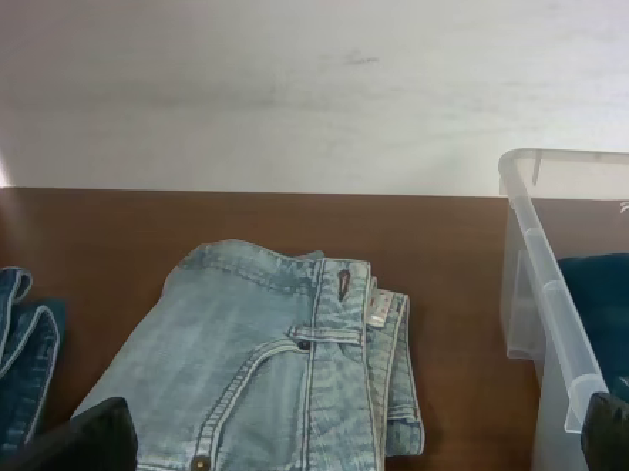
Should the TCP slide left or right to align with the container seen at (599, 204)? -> right
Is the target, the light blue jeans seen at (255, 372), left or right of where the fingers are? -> left
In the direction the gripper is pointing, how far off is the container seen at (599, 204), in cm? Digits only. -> 27.3
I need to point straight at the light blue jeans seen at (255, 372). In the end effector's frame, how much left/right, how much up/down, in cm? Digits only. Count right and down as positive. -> (-6.9, 12.5)
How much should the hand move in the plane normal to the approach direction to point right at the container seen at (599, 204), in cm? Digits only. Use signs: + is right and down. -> (18.6, 4.9)
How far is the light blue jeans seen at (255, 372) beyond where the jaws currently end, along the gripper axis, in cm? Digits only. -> 16.4
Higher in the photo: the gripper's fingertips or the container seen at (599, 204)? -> the container seen at (599, 204)
